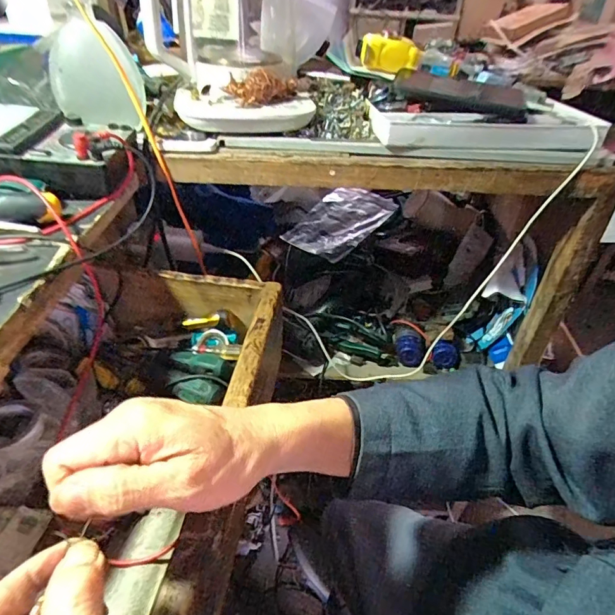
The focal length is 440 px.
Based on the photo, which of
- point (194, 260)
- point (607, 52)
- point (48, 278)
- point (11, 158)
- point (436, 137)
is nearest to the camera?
point (48, 278)

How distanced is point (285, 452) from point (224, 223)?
62.7 centimetres

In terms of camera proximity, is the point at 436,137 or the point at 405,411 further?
the point at 436,137

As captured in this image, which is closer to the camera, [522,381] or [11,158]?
[522,381]

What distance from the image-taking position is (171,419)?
24.1 centimetres

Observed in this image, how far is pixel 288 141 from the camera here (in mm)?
507

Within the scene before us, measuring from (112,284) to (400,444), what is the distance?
0.35m

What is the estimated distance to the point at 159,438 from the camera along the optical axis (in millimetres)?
231

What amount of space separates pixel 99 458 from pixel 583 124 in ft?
1.94

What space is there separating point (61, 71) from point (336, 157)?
30.5 cm

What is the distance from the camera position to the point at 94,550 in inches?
8.19

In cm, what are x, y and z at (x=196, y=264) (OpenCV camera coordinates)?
(-15.3, -6.0, 60.2)

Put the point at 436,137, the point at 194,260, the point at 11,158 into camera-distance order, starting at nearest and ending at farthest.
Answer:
1. the point at 11,158
2. the point at 436,137
3. the point at 194,260

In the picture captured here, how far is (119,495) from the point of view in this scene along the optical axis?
8.47 inches

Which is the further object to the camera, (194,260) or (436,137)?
(194,260)

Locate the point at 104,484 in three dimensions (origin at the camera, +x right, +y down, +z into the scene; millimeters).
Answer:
(-100, 88, 217)

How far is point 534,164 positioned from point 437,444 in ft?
1.18

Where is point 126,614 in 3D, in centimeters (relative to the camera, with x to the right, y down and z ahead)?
(-12.0, 20.3, 29.0)

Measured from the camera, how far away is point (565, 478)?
0.31 meters

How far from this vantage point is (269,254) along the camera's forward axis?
86.9cm

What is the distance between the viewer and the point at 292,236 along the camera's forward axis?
2.845ft

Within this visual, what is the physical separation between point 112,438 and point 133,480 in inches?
0.95

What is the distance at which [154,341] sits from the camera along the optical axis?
0.50 meters
